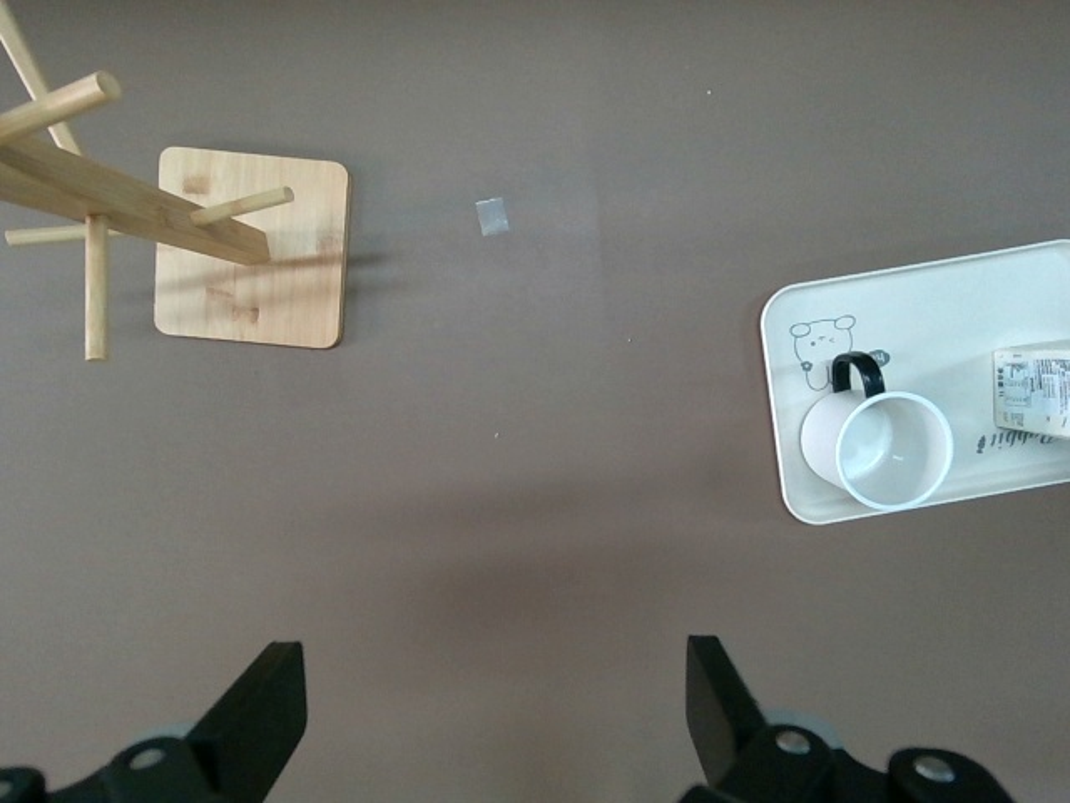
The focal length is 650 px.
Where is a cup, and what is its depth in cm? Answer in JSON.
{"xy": [881, 444], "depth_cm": 59.1}
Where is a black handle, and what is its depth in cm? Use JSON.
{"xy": [866, 367], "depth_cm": 51.7}
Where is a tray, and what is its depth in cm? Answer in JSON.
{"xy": [930, 318], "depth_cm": 57.8}
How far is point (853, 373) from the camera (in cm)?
57.5
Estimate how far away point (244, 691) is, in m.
0.125
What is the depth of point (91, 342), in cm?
33.2
